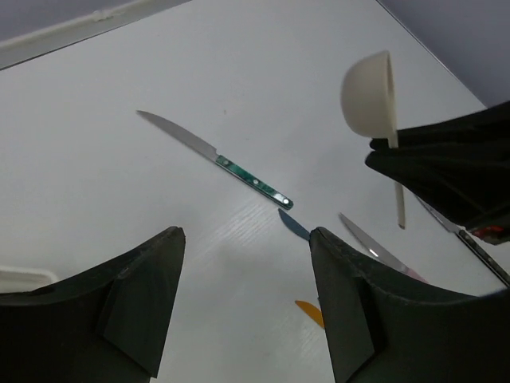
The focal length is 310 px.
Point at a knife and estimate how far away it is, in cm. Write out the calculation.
Position in the image: (178, 132)
Edges: (146, 111), (292, 205)
Size in the image = sqrt((292 - 146)**2 + (205 - 111)**2) = 174 px
Real size ~ 22.5 cm
Depth = focal length * real size / size in the image = 310 * 22.5 / 174 = 40.1 cm
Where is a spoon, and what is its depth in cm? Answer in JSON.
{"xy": [367, 95], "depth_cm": 16.3}
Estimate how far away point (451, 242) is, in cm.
46.3
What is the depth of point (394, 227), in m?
0.45
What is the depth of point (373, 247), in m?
0.42
